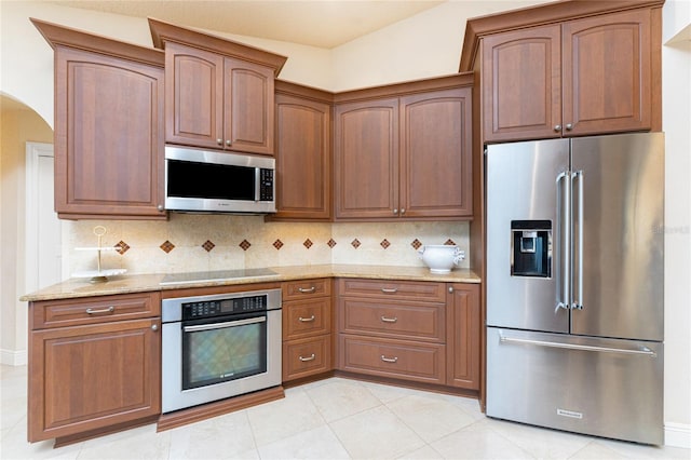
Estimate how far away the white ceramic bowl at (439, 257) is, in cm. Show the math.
Endpoints: (419, 255), (465, 254)
Physical size ≈ 36.1 cm
Apparent size = √((465 - 419)² + (255 - 254)²) = 46 px
Focal length ≈ 330 px
Depth = focal length × physical size / apparent size = 330 × 36.1 / 46 = 259.0 cm
